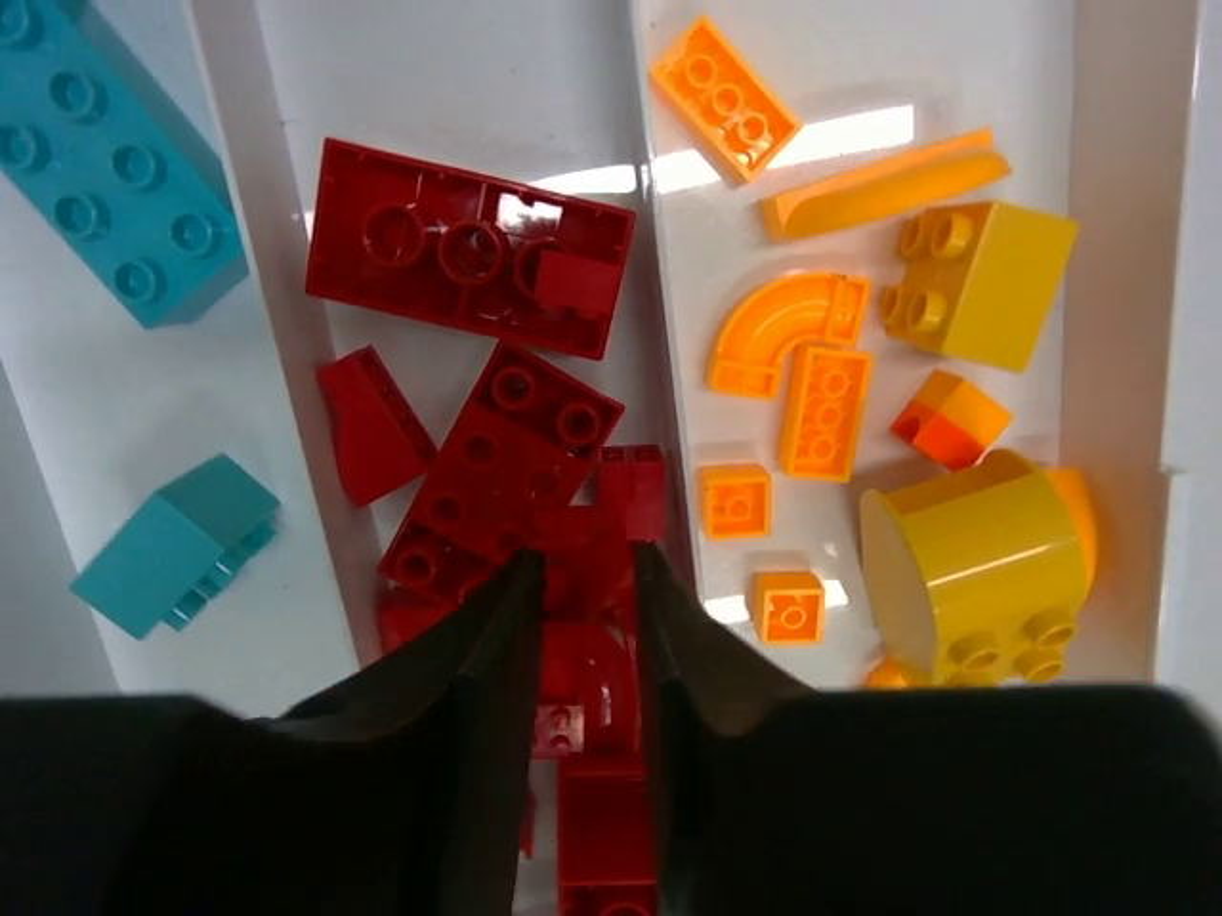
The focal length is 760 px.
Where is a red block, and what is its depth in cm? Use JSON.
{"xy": [434, 243], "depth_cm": 15.6}
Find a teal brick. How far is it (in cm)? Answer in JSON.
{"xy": [184, 544], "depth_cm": 16.0}
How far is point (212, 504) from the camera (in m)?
0.169
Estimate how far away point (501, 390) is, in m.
0.164
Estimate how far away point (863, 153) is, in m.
0.172
